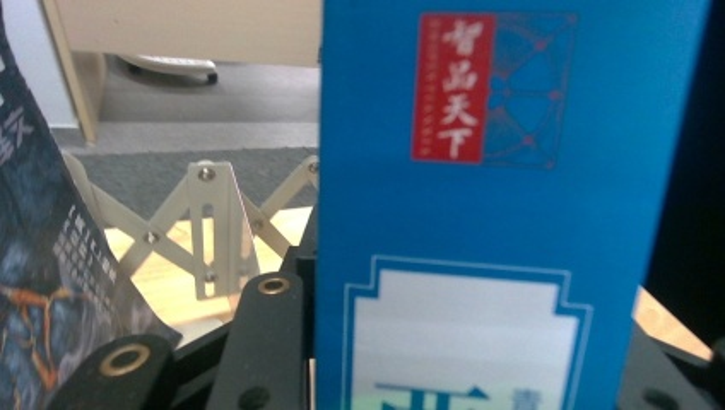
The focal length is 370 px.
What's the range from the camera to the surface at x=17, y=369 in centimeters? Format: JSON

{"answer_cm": 12.8}

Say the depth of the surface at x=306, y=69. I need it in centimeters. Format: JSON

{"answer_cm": 214.1}

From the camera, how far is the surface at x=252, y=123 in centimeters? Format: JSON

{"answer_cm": 164.5}

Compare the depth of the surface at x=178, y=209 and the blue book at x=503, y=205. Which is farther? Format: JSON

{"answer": "surface at x=178, y=209"}

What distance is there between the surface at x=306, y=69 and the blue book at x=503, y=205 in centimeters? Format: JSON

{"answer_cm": 226.2}

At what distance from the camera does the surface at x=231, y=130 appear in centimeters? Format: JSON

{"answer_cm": 157.2}

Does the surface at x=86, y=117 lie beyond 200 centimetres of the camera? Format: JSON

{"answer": false}

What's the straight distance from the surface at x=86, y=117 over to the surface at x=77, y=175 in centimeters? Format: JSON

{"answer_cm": 137.3}

